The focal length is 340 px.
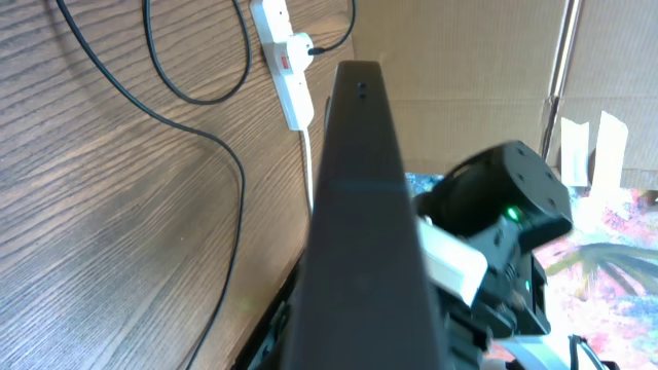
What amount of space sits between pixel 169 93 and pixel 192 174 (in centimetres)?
9.3

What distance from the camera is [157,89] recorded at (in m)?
0.339

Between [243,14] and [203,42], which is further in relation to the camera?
[243,14]

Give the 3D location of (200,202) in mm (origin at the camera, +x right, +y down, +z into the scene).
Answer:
(-156, 21, 405)

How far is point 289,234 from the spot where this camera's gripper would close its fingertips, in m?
0.516

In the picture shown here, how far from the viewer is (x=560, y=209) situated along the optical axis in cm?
20.9

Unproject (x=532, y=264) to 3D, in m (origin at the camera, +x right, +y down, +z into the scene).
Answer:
(0.173, 0.067, 0.284)

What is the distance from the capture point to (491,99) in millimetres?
757

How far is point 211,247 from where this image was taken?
1.403 feet

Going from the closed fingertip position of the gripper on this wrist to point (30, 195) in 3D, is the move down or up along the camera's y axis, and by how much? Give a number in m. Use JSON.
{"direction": "up", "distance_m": 0.026}

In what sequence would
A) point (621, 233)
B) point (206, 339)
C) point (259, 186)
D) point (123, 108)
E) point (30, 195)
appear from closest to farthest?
point (30, 195), point (123, 108), point (206, 339), point (259, 186), point (621, 233)

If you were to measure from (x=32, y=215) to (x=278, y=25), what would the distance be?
36.9cm

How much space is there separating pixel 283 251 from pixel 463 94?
54.4 cm

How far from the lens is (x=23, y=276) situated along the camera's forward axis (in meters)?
0.250

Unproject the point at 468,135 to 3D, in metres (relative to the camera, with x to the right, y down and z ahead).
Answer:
(0.343, -0.126, 0.826)

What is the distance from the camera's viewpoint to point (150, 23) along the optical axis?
1.066 ft

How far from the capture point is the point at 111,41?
0.293 metres

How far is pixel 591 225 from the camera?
847 millimetres

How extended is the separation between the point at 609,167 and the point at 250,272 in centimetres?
80.9

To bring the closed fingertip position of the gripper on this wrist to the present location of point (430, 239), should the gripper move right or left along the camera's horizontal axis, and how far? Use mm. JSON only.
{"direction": "right", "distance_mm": 48}

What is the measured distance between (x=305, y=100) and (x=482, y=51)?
422 millimetres

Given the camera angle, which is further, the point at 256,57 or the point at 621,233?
the point at 621,233

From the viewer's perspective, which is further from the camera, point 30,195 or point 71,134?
point 71,134

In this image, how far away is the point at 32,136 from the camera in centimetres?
24.7

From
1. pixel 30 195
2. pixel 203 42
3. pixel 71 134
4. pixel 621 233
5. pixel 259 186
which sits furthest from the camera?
pixel 621 233

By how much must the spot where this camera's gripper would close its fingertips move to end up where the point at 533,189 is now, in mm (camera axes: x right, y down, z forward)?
(126, -31, 109)

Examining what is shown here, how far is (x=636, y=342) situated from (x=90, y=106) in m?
1.451
